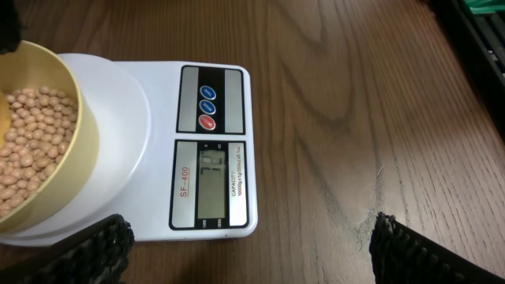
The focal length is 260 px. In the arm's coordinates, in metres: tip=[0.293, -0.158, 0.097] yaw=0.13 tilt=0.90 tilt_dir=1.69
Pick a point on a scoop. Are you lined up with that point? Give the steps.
Scoop: pixel (4, 105)
Going straight down, the gripper lands at: (250, 248)
Error right in the image ≈ -0.168 m
Error up in the image ≈ 0.086 m
Image right, in the arm's axes = (cos(yaw), sin(yaw)) = (cos(0.13), sin(0.13)) = (0.992, 0.130)
Image up, in the arm's axes = (-sin(yaw), cos(yaw)) = (-0.130, 0.992)
Move = error right × image right + error up × image up = -0.168 × (0.992, 0.130) + 0.086 × (-0.130, 0.992) = (-0.178, 0.063) m
New position = tip + move = (0.293, -0.158) + (-0.178, 0.063) = (0.115, -0.095) m
Distance to move = √((-0.178)² + 0.063²) = 0.189 m
Lined up (within 0.02 m)? 0.189 ≥ 0.02, so no
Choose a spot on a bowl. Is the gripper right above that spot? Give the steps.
Bowl: pixel (34, 68)
Going straight down, the gripper lands at: (250, 248)
Error right in the image ≈ -0.149 m
Error up in the image ≈ 0.109 m
Image right, in the arm's axes = (cos(yaw), sin(yaw)) = (cos(0.13), sin(0.13)) = (0.992, 0.130)
Image up, in the arm's axes = (-sin(yaw), cos(yaw)) = (-0.130, 0.992)
Move = error right × image right + error up × image up = -0.149 × (0.992, 0.130) + 0.109 × (-0.130, 0.992) = (-0.162, 0.089) m
New position = tip + move = (0.293, -0.158) + (-0.162, 0.089) = (0.131, -0.069) m
Distance to move = √((-0.162)² + 0.089²) = 0.185 m
Lined up (within 0.02 m)? 0.185 ≥ 0.02, so no
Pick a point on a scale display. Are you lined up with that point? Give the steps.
Scale display: pixel (209, 186)
Going straight down, the gripper lands at: (250, 248)
Error right in the image ≈ -0.031 m
Error up in the image ≈ 0.041 m
Image right, in the arm's axes = (cos(yaw), sin(yaw)) = (cos(0.13), sin(0.13)) = (0.992, 0.130)
Image up, in the arm's axes = (-sin(yaw), cos(yaw)) = (-0.130, 0.992)
Move = error right × image right + error up × image up = -0.031 × (0.992, 0.130) + 0.041 × (-0.130, 0.992) = (-0.036, 0.037) m
New position = tip + move = (0.293, -0.158) + (-0.036, 0.037) = (0.257, -0.121) m
Distance to move = √((-0.036)² + 0.037²) = 0.052 m
Lined up (within 0.02 m)? 0.052 ≥ 0.02, so no
